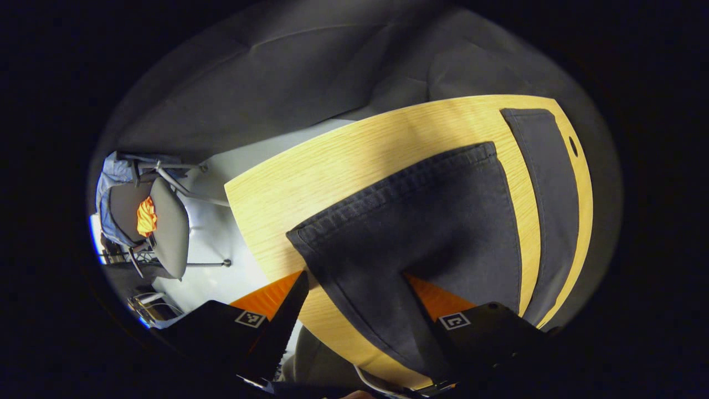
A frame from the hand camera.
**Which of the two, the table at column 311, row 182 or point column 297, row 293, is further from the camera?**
the table at column 311, row 182

